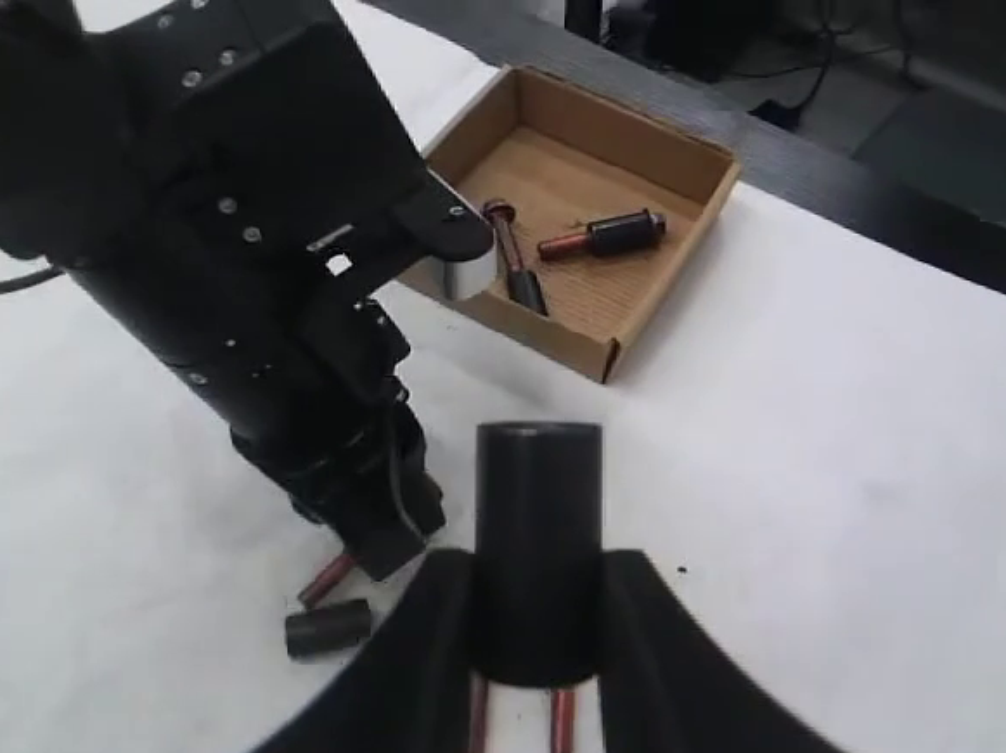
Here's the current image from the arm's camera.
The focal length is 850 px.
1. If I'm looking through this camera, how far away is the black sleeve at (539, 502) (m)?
About 0.11 m from the camera.
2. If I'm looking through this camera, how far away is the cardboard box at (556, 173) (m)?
About 0.52 m from the camera.
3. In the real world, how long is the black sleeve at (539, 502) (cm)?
Looks like 3 cm.
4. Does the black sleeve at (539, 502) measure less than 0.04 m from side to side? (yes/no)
yes
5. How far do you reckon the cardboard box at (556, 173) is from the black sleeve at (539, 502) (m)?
It comes to 0.43 m.
